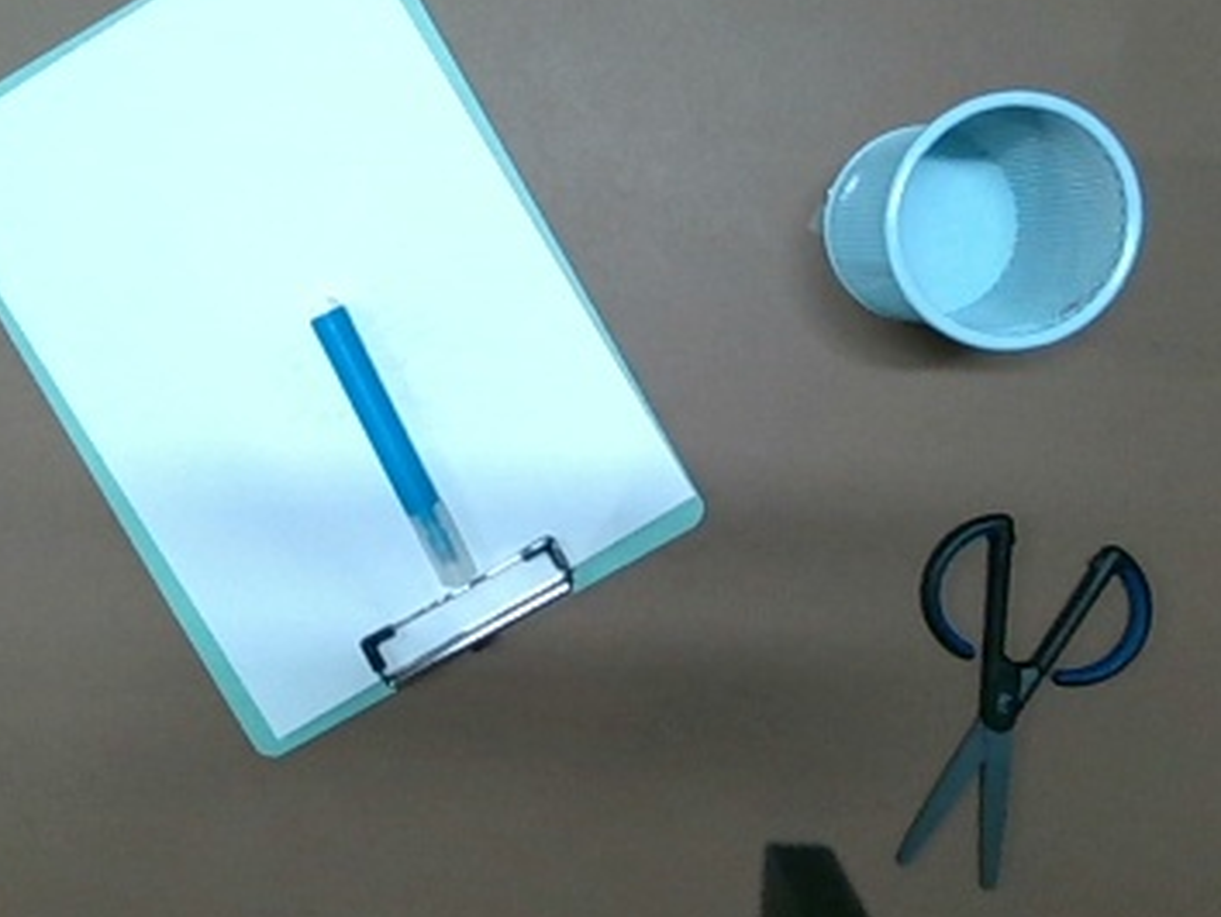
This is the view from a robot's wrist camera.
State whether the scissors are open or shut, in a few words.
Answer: Open, blades slightly apart
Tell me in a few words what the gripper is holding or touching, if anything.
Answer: Nothing visible
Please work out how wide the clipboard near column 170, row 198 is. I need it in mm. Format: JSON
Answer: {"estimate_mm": 222}
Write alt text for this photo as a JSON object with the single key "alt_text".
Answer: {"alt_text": "A blue marker on a clipboard with white paper, beside a light blue mesh cup and a pair of dark-handled scissors on a brown surface."}
